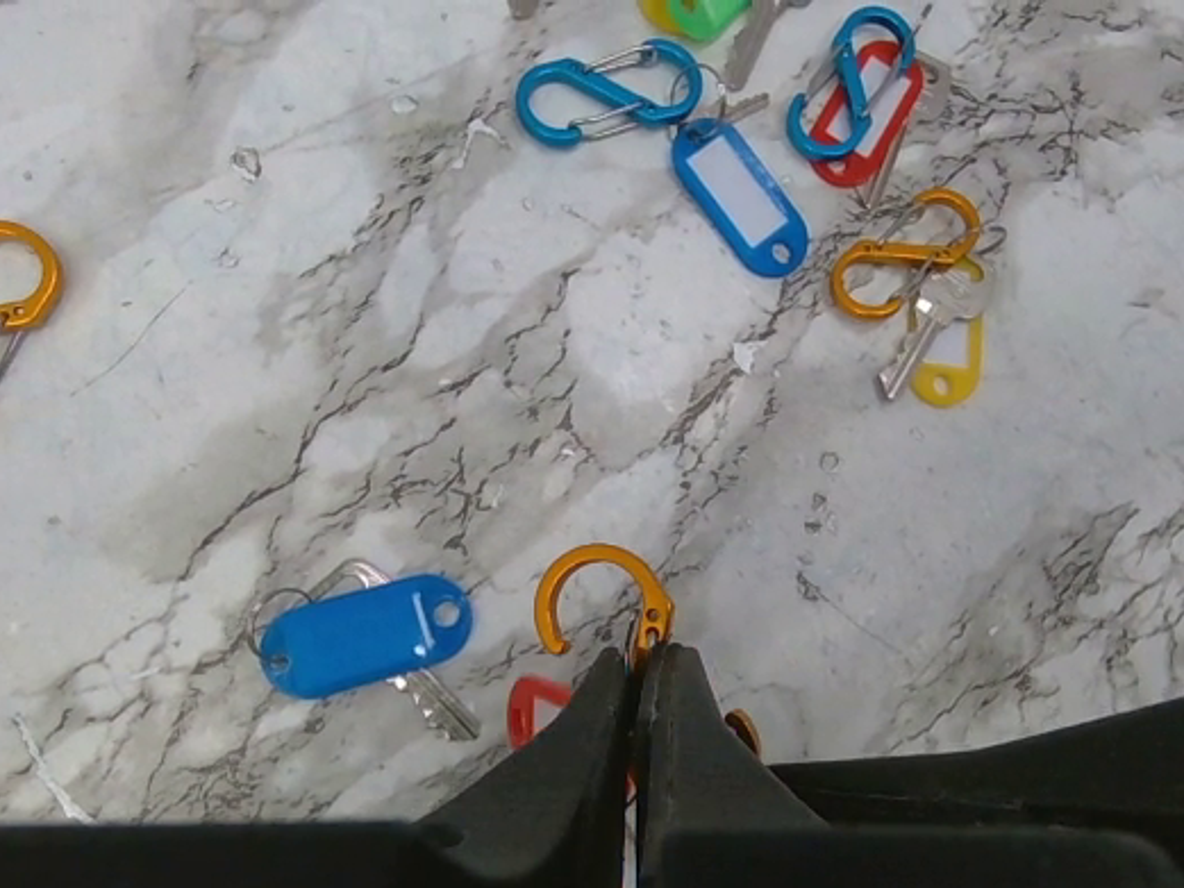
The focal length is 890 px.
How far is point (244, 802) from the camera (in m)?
0.205
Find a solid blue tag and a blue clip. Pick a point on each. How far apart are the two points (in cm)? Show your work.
Solid blue tag: pixel (364, 637), depth ≈ 20.9 cm
Blue clip: pixel (585, 78), depth ≈ 23.4 cm
Gap across the image ≈ 15.3 cm
Depth gap = 23.4 - 20.9 = 2.5 cm
Total distance = √(gap across the image² + depth gap²) = √(15.3² + 2.5²) = 15.5 cm
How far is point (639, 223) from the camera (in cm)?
24.0
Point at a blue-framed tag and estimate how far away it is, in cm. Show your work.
Location: (748, 205)
Edges: (685, 125), (794, 267)
Apparent size = √((794 - 685)² + (267 - 125)²) = 179 px
True size ≈ 4.8 cm
Distance from the camera = focal length · true size / apparent size = 890 · 4.8 / 179 = 23.9 cm
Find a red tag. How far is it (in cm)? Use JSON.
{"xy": [848, 171], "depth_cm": 25.4}
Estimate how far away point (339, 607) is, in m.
0.208
